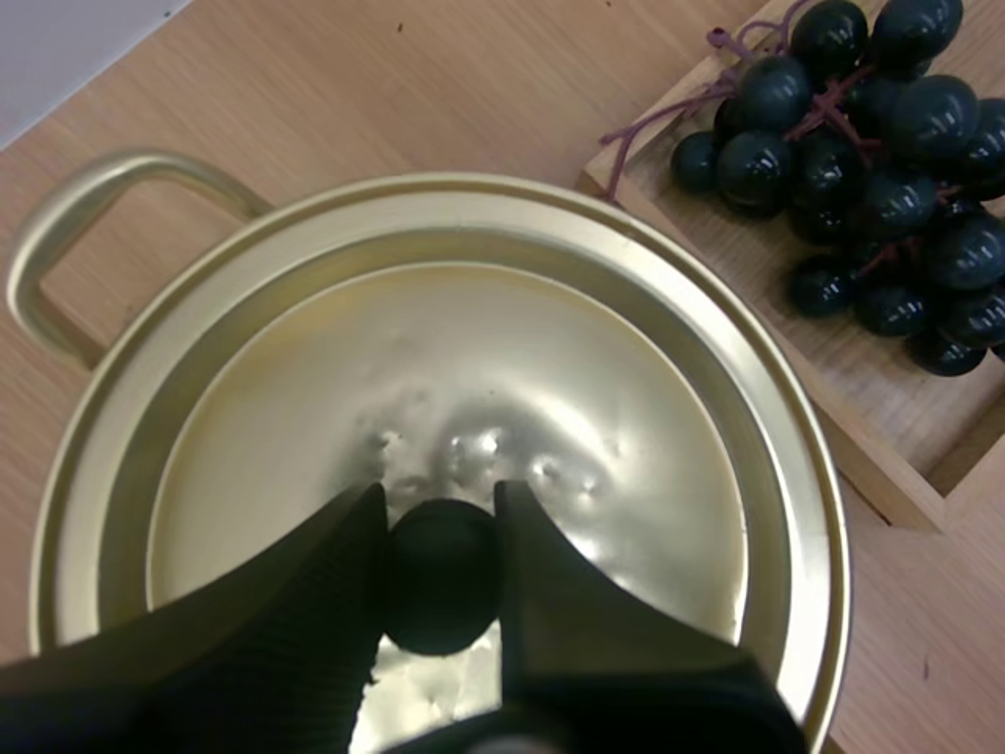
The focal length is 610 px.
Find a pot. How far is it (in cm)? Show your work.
Position in the image: (442, 333)
Endpoints: (87, 391), (836, 486)
Apparent size = sqrt((836 - 87)^2 + (486 - 391)^2) = 755 px
Actual size ≈ 16.2 cm
Distance = focal length * actual size / apparent size = 610 * 16.2 / 755 = 13.1 cm
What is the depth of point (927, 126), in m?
0.15
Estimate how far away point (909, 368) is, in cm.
20.7
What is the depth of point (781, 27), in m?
0.19
